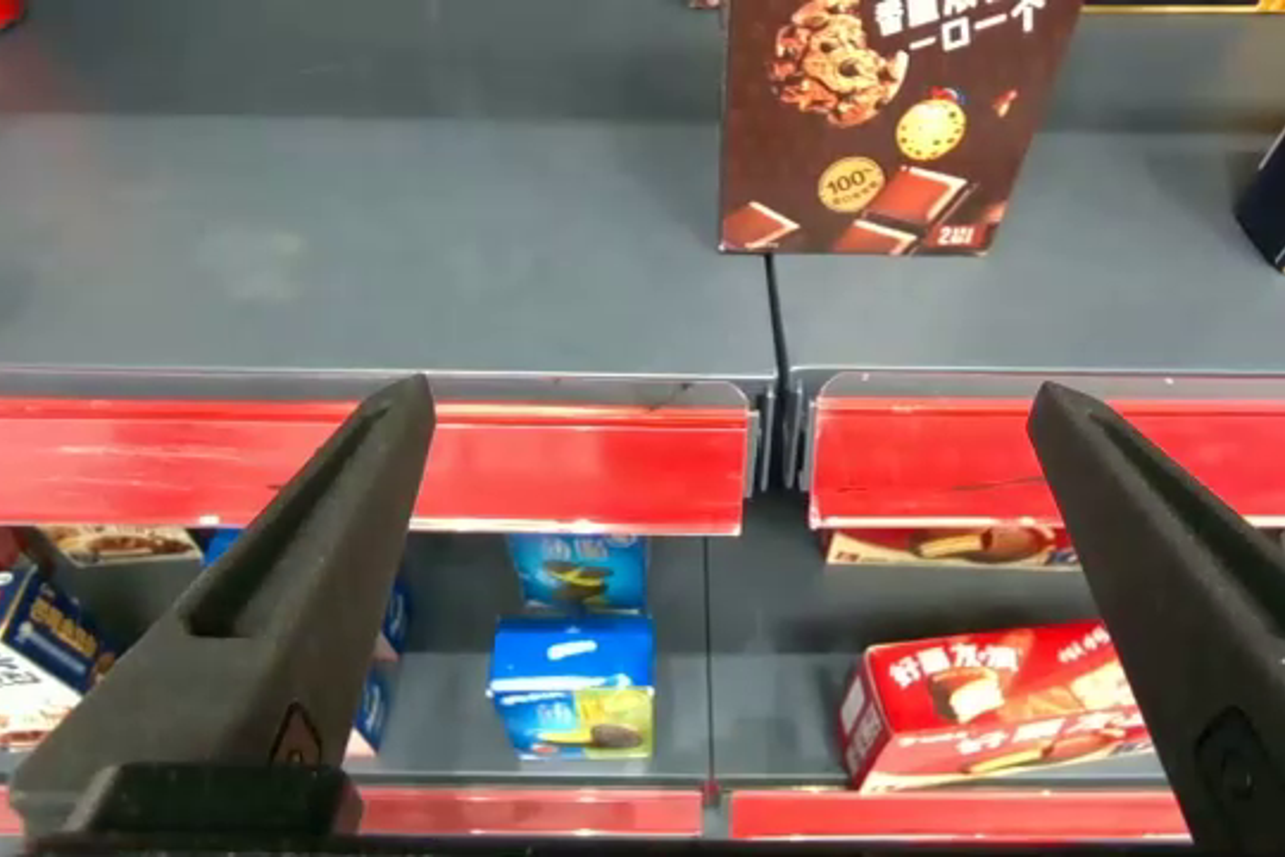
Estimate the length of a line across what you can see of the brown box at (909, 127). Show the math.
Real size ≈ 8.6 cm
Endpoints: (724, 127), (1033, 127)
Apparent size = 1033 − 724 = 309 px
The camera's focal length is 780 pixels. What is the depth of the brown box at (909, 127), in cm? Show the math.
Depth = focal length × real size ÷ apparent size = 780 × 8.6 ÷ 309 = 21.7 cm
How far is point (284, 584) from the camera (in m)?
0.081
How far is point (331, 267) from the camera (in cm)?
24.9
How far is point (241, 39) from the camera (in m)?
0.351
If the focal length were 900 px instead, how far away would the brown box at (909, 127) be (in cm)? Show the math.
Depth = focal length × real size ÷ apparent size = 900 × 8.6 ÷ 309 = 25.0 cm
